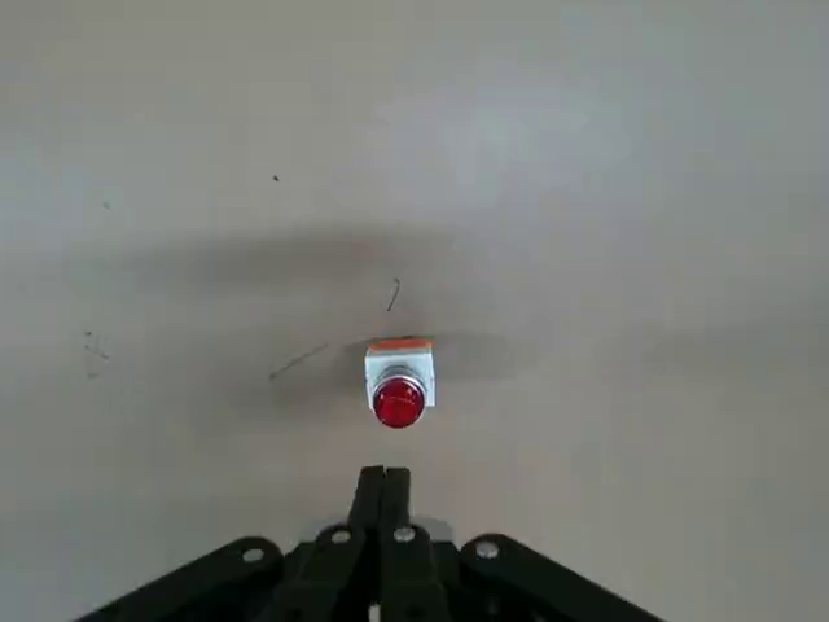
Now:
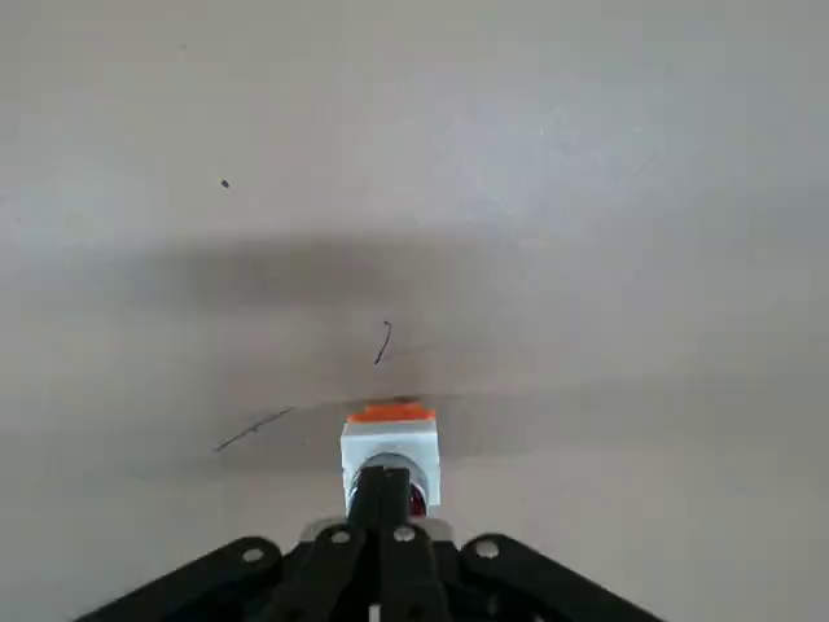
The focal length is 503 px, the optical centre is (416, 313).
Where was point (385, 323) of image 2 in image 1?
[394, 280]
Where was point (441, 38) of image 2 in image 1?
[433, 70]
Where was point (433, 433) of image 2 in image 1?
[429, 355]
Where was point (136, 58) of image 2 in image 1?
[211, 88]
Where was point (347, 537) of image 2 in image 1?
on the gripper
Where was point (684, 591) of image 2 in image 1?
[622, 482]
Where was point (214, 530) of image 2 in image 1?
[268, 439]
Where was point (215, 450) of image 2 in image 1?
[269, 378]
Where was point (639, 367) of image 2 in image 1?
[584, 311]
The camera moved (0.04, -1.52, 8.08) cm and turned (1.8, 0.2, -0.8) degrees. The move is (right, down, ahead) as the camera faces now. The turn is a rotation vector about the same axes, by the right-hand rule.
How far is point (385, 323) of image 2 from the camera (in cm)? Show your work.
Match in image 1: (394, 280)
Lens distortion: small
With the camera's turn undone = (394, 280) rotated by (-1.8, -0.2, 0.8) degrees = (393, 296)
Parallax in y = 296 − 323 = -27 px
Pixels from centre = 296 − 313 = -17 px
Depth = (focal length × move down − pixels from centre × move ahead) / parallax = (503 × (-1.52) − (-17) × 8.08) / (-27) = (-764.56 − (-137.36)) / (-27) = -627.2 / (-27) = 23.2 cm
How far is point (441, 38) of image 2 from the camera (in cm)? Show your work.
Match in image 1: (433, 70)
Lens distortion: small
With the camera's turn undone = (433, 70) rotated by (-1.8, -0.2, 0.8) degrees = (434, 89)
Parallax in y = 89 − 38 = 51 px
Pixels from centre = 89 − 313 = -224 px
Depth = (focal length × move down − pixels from centre × move ahead) / parallax = (503 × (-1.52) − (-224) × 8.08) / 51 = (-764.56 − (-1809.92)) / 51 = 1045.36 / 51 = 20.5 cm
